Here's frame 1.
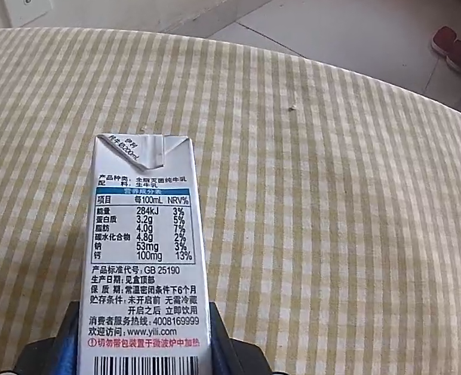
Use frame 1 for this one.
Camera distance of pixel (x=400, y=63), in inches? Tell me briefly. I'd estimate 43.3 inches.
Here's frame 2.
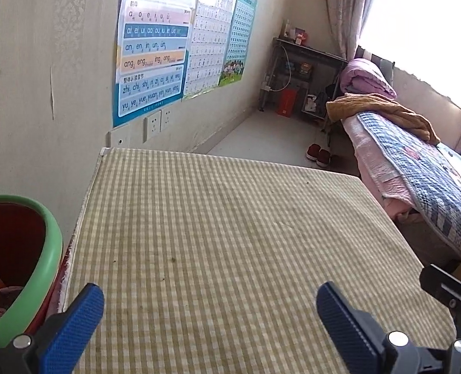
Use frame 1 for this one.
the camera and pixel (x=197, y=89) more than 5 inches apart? yes
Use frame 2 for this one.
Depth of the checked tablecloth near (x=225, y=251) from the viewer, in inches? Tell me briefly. It's roughly 12.2 inches from the lens.
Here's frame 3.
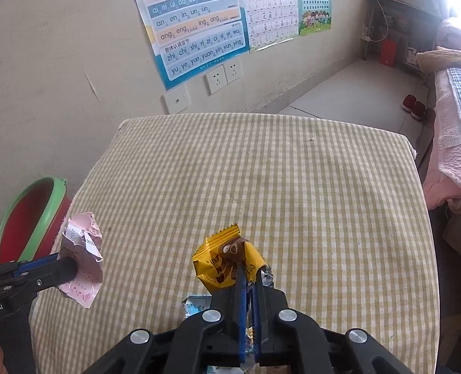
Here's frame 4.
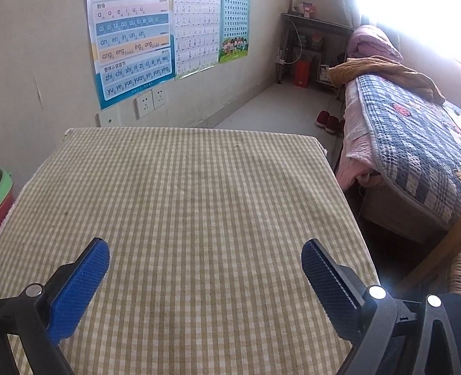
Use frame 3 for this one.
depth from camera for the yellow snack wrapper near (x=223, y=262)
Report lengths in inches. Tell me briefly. It's about 4.9 inches away.
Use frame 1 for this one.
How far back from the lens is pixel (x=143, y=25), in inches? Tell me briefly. Looks like 31.0 inches.
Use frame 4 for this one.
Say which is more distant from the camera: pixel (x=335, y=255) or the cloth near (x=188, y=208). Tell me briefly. The cloth near (x=188, y=208) is farther.
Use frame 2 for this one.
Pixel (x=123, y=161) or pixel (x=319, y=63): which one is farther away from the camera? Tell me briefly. Looks like pixel (x=319, y=63).
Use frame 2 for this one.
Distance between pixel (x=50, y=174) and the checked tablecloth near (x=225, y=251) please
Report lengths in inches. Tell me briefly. 17.6 inches
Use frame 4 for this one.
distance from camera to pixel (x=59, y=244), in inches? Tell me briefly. Roughly 9.6 inches.
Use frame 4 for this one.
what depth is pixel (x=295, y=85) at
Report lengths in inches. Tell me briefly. That's 86.8 inches.
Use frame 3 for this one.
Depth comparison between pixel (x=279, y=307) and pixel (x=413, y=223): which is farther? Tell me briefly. That would be pixel (x=413, y=223).
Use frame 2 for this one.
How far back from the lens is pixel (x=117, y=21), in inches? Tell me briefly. 19.6 inches, roughly.
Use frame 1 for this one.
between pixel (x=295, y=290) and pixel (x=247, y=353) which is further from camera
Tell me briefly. Pixel (x=295, y=290) is further.
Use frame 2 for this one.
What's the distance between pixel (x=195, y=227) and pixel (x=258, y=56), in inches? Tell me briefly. Around 74.5 inches, point to point.
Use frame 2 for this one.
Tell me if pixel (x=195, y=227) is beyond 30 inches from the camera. no
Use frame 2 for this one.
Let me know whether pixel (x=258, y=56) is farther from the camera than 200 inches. no
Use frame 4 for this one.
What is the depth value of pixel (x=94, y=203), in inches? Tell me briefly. Looks like 12.0 inches.
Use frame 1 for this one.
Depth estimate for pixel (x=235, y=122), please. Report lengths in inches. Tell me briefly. That's 8.8 inches.
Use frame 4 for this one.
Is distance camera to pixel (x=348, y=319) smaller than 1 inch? no
